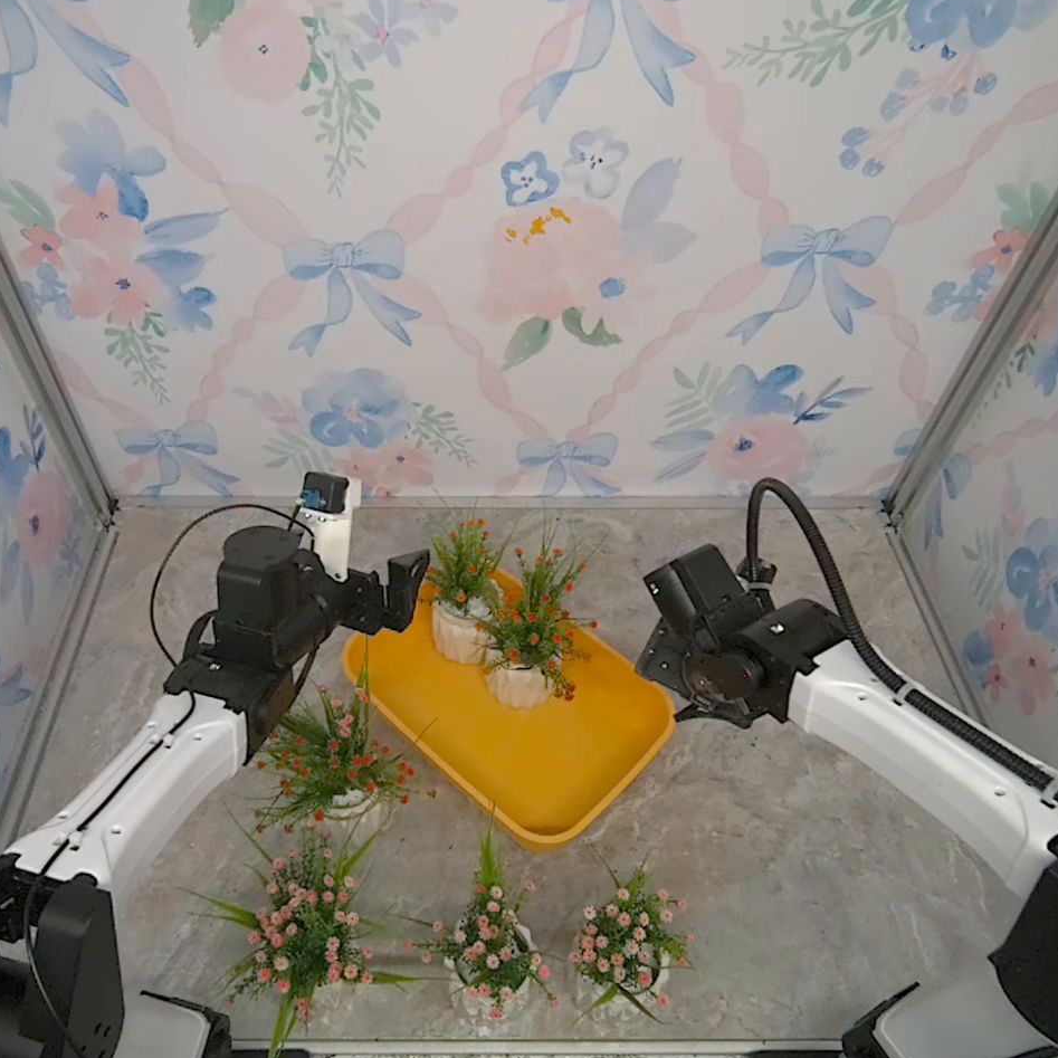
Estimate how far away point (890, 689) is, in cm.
53.7
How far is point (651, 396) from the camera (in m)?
1.130
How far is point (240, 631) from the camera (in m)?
0.640
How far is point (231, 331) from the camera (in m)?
1.047
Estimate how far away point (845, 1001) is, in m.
0.813
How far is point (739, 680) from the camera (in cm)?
60.4
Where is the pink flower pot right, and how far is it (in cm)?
(621, 955), 69.1 cm
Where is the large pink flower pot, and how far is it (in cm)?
(308, 934), 69.3 cm
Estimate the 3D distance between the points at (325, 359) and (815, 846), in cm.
82.3
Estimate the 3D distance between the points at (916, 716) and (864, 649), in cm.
5.4
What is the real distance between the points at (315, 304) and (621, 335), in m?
0.384
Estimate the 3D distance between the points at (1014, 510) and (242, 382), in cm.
98.5
